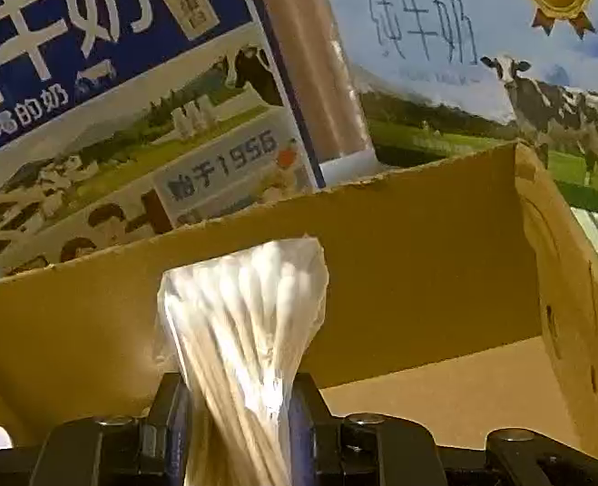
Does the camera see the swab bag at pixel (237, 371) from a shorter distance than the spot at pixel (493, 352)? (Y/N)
Y
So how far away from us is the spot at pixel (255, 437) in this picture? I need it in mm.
about 128 millimetres
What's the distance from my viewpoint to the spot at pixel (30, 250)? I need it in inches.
about 15.1 inches
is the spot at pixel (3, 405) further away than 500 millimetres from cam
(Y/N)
N
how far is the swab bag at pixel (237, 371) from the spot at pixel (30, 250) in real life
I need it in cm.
about 28.9 centimetres
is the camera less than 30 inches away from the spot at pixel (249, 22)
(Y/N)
Y
